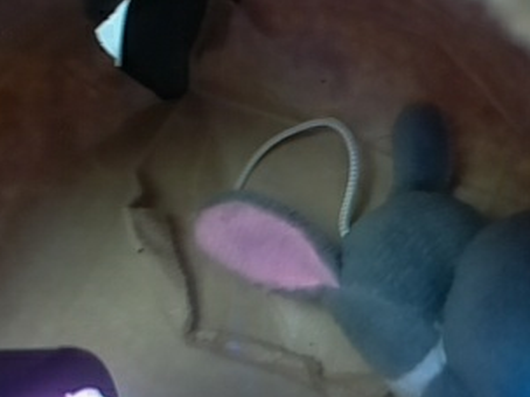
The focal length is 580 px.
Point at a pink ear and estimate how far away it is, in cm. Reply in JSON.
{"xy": [249, 238], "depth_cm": 10.1}
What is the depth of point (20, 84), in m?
0.115
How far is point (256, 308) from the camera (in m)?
0.122
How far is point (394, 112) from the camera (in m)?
0.128
